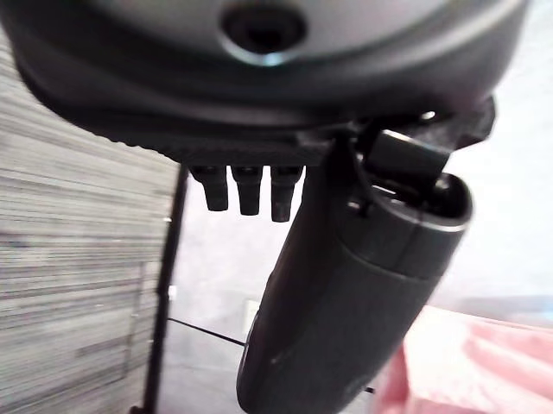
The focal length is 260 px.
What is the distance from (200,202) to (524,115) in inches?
30.92

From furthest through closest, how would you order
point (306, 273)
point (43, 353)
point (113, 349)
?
point (113, 349), point (43, 353), point (306, 273)

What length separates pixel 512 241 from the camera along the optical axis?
45.6 centimetres

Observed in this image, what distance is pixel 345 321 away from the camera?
63 mm

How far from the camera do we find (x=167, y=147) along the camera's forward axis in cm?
6.5

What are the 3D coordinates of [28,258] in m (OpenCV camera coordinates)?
(-0.540, 0.092, 0.581)

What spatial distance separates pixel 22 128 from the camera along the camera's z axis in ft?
1.81

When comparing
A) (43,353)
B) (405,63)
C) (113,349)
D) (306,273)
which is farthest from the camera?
(113,349)

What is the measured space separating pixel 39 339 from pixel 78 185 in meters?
0.36

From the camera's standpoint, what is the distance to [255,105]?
0.169ft

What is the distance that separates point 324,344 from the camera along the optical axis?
0.223 feet

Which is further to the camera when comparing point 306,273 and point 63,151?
point 63,151

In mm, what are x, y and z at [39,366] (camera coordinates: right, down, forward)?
(-544, 344, 608)

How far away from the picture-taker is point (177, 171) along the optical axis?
2.989ft

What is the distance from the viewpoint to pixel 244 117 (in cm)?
5.4

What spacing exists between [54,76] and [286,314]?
0.259 feet

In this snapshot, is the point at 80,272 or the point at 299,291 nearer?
the point at 299,291

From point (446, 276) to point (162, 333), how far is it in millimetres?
856

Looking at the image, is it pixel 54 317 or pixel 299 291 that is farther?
pixel 54 317

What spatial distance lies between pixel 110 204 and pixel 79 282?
210mm

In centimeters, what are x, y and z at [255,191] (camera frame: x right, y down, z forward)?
(-1.3, -1.5, 16.2)

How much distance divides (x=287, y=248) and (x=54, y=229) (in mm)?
755

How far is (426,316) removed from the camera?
1.483 ft
